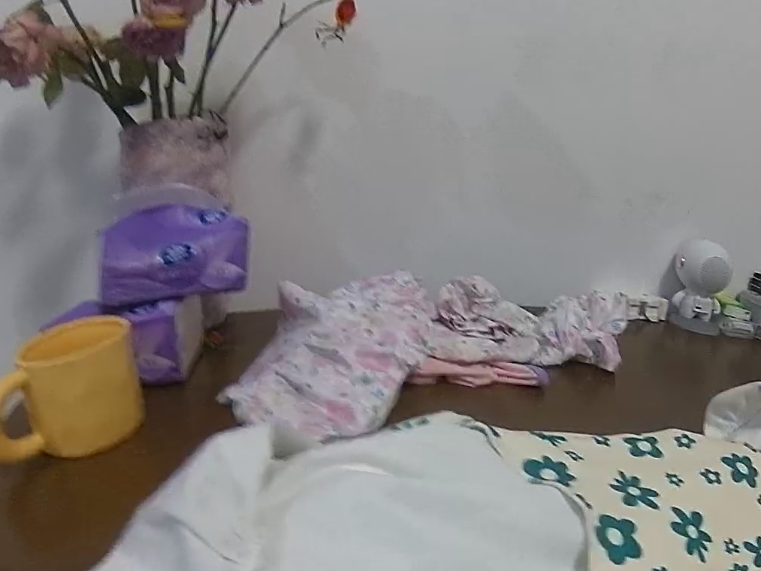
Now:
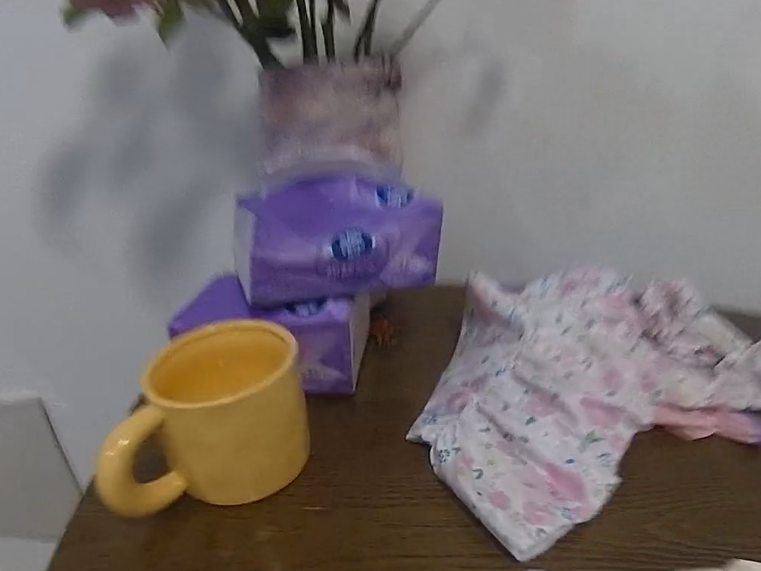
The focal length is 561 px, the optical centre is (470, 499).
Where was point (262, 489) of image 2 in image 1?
[101, 440]
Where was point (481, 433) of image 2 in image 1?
[274, 386]
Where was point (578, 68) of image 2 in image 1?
[378, 112]
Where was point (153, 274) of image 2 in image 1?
[37, 321]
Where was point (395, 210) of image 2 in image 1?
[212, 226]
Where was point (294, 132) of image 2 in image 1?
[143, 180]
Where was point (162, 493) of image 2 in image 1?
[25, 447]
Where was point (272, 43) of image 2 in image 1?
[129, 109]
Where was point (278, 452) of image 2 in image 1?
[113, 408]
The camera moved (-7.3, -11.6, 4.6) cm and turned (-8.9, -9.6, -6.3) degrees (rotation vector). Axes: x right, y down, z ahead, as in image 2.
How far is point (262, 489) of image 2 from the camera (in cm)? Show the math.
Same point in image 1: (101, 440)
Lens distortion: too large to triangulate
Estimated depth ≈ 31.7 cm
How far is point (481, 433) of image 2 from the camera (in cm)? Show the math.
Same point in image 1: (274, 386)
Lens distortion: too large to triangulate
Estimated depth ≈ 34.4 cm
